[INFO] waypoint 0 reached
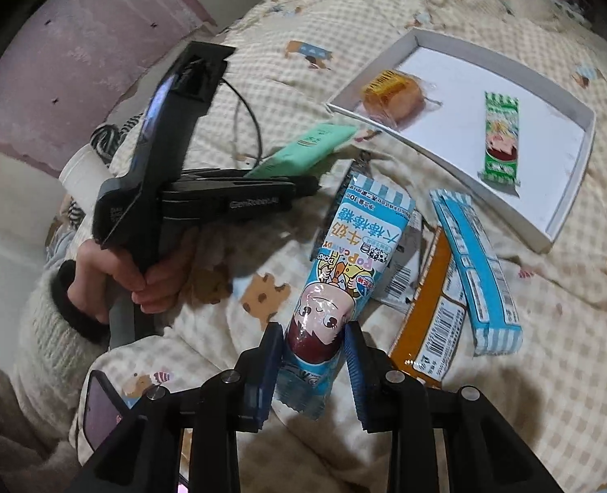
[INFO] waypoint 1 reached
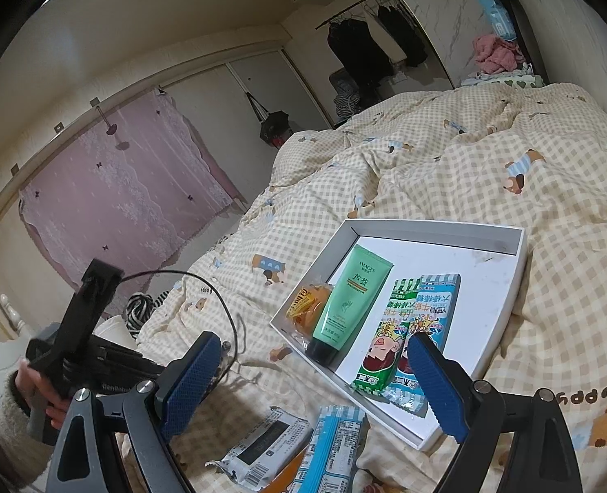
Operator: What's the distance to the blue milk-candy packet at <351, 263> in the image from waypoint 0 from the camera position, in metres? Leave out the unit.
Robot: 0.118
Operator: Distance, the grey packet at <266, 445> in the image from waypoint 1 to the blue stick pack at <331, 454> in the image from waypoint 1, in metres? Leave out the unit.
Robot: 0.060
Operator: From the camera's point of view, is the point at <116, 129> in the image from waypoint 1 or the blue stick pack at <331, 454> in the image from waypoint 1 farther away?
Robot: point at <116, 129> in the image from waypoint 1
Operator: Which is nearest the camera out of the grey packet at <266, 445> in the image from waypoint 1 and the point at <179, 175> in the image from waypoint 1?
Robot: grey packet at <266, 445> in the image from waypoint 1
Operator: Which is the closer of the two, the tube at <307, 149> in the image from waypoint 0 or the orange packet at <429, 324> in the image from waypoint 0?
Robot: orange packet
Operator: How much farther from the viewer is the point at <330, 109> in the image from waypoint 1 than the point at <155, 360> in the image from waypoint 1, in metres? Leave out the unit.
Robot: 2.259
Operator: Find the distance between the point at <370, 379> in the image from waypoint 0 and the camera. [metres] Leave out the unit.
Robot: 0.072
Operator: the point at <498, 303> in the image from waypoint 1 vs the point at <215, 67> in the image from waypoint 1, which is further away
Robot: point at <215, 67> in the image from waypoint 1
